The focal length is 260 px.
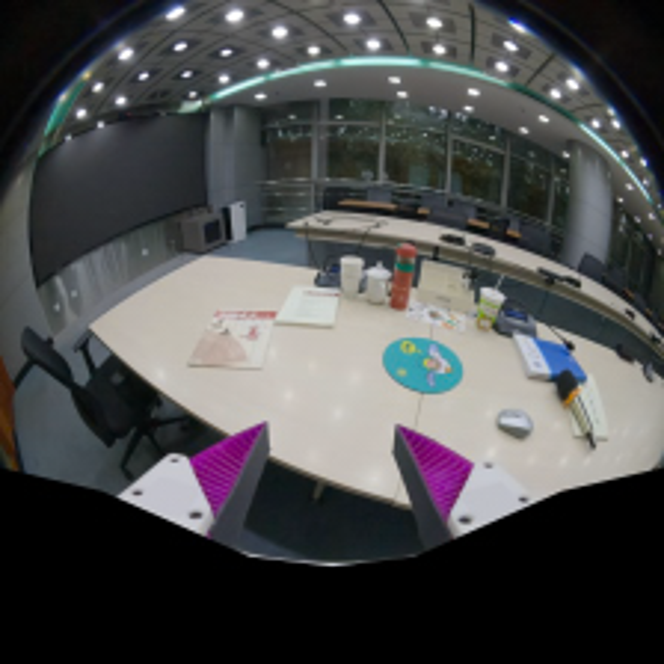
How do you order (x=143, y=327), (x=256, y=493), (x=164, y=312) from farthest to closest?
1. (x=256, y=493)
2. (x=164, y=312)
3. (x=143, y=327)

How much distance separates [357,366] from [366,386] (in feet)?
0.244

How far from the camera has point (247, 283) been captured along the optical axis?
1052mm

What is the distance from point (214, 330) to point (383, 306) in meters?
0.574

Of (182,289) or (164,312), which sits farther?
(182,289)

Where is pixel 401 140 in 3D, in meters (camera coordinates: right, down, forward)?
(1.370, -3.768, 3.958)

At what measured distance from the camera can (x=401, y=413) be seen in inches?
20.43

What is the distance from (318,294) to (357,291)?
14.1 cm

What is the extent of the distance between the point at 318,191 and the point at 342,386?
17.105 feet

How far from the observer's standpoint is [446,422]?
494 mm

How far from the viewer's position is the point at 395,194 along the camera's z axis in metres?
4.473

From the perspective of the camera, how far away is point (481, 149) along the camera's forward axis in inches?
137.96

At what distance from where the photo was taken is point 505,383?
22.75 inches

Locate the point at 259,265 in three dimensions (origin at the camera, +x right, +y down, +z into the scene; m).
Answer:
(-0.364, -0.329, 1.233)

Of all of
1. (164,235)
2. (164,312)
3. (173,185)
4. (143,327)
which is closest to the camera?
(143,327)

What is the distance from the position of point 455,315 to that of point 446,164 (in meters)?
4.831

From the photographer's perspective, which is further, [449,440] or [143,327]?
[143,327]

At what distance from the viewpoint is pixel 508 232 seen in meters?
2.833

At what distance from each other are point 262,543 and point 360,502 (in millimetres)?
490

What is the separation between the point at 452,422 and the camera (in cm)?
49.3

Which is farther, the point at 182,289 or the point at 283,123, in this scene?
the point at 283,123

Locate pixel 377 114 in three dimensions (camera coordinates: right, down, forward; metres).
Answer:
(0.896, -4.275, 3.665)

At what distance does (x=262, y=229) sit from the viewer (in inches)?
201.12
